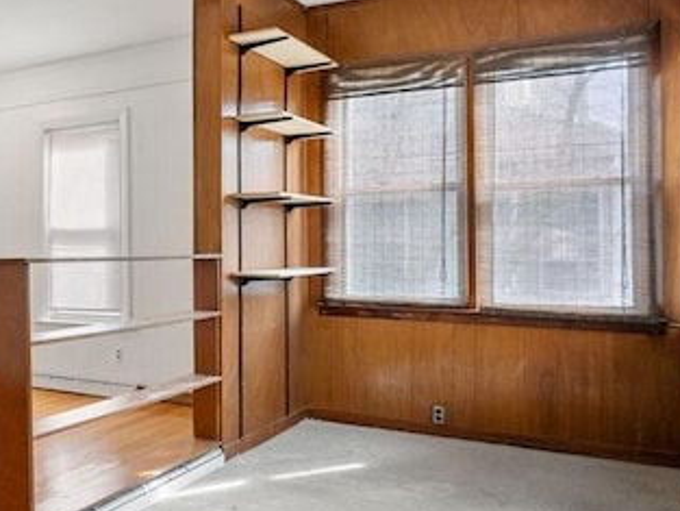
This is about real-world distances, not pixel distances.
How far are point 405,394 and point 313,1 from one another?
2.59 metres

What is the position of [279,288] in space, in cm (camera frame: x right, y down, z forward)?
(-39, 20, 419)

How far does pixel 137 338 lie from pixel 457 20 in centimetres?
331

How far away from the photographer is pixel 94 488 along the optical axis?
314cm

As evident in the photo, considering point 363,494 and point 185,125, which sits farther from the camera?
point 185,125

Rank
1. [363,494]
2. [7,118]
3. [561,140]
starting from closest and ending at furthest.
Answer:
[363,494] → [561,140] → [7,118]

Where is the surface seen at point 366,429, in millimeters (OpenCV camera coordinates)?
(148, 1077, 4284)

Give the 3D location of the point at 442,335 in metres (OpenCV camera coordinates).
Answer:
(0.60, 0.48, 4.13)

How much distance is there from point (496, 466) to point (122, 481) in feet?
6.22

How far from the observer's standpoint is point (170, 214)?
506 centimetres

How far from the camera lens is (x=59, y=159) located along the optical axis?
556cm

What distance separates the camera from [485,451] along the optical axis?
12.7ft

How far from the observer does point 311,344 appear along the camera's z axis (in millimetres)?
4492

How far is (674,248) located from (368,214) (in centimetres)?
171

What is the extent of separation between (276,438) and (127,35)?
10.3 ft

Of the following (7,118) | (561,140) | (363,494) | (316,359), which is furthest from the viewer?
(7,118)

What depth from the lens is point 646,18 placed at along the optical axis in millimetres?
3666

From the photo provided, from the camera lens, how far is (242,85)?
3.75 metres

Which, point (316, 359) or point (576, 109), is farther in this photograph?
point (316, 359)

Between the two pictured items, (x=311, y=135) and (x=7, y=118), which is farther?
(x=7, y=118)

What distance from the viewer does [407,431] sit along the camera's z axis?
423 cm

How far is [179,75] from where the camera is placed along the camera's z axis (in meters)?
5.01

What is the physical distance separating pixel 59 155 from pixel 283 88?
8.13 feet
